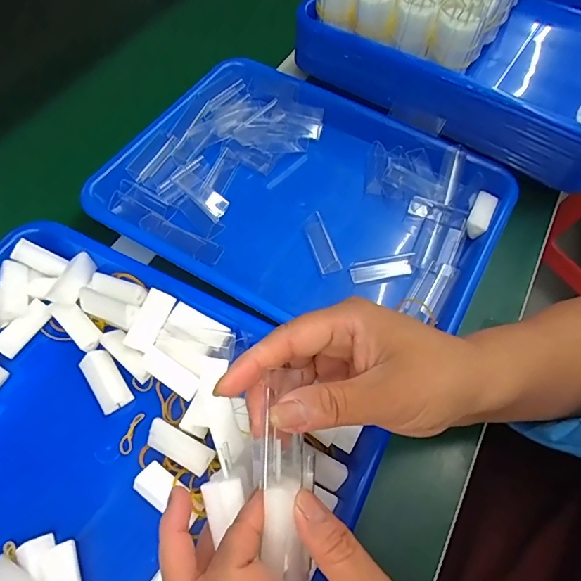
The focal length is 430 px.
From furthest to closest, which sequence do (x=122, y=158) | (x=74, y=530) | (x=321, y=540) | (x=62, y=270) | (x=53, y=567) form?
(x=122, y=158)
(x=62, y=270)
(x=74, y=530)
(x=53, y=567)
(x=321, y=540)

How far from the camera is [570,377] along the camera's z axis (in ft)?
0.840

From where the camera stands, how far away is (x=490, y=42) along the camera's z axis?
457mm

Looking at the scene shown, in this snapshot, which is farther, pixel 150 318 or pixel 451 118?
pixel 451 118

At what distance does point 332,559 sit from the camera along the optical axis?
18.3 cm

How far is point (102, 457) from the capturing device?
29.4cm

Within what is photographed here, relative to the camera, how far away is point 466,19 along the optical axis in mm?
369

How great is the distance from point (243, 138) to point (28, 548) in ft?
1.229

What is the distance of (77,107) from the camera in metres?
0.918

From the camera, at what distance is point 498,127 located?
0.397m

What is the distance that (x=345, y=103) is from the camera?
0.442 metres

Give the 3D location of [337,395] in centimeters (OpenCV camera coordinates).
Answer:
(2.2, 4.8, 19.5)

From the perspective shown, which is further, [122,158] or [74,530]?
[122,158]

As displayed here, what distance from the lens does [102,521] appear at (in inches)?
11.31

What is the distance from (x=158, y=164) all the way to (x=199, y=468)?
277 mm

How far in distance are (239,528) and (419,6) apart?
1.389ft

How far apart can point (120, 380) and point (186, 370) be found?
0.169ft

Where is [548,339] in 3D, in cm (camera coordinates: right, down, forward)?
(15.9, 3.0, 26.5)

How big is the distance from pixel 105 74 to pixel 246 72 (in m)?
0.637

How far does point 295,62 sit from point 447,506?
1.492 ft

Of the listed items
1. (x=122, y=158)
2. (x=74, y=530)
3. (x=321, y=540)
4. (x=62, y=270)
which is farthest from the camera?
(x=122, y=158)

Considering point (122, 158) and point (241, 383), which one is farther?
point (122, 158)

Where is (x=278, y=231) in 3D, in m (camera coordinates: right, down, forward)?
(-0.011, -0.055, 0.407)
